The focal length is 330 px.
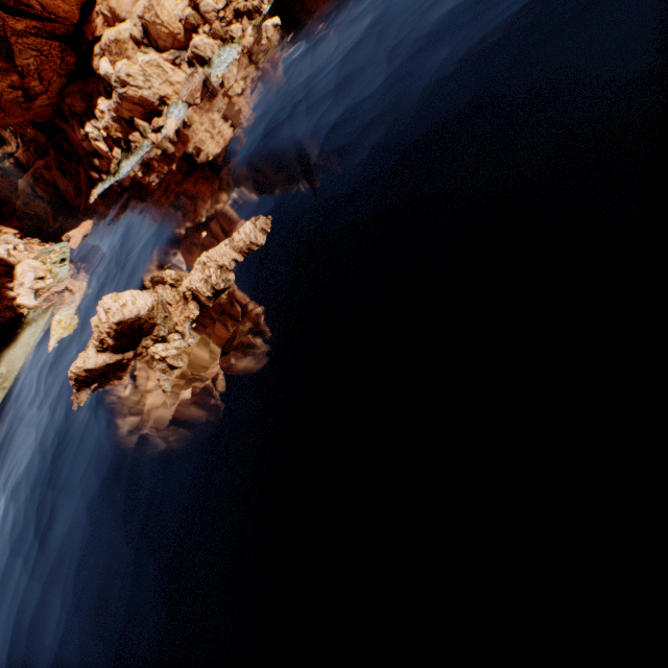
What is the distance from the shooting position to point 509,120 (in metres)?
10.3

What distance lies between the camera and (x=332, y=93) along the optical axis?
18391 millimetres

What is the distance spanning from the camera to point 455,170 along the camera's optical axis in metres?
10.7

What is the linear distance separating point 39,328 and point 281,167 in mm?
35738

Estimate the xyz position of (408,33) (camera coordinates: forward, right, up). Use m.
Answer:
(16.16, 3.61, 14.52)

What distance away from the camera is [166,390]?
15.4 meters

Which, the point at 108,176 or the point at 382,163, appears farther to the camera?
the point at 108,176

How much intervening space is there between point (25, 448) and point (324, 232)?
2675 cm

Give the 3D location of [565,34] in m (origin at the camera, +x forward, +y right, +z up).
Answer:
(10.41, 7.20, 9.32)

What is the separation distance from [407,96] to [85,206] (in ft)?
203

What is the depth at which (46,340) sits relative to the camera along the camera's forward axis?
33.2 meters

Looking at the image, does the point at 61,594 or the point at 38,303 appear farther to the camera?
the point at 38,303

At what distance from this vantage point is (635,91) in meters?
8.32

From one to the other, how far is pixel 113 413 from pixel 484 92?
22.0 m

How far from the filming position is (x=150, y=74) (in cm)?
4022

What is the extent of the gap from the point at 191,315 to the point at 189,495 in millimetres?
8668

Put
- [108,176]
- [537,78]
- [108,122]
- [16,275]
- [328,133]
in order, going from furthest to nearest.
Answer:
[108,176] > [108,122] > [16,275] > [328,133] > [537,78]

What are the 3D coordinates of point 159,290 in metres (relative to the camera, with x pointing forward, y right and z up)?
(19.41, -10.16, 2.52)

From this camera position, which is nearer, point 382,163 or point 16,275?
point 382,163

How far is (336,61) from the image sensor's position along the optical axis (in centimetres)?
1986

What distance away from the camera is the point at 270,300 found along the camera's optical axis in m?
13.6

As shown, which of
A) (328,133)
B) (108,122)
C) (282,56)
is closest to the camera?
(328,133)

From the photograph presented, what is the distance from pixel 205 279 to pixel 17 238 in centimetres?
5341
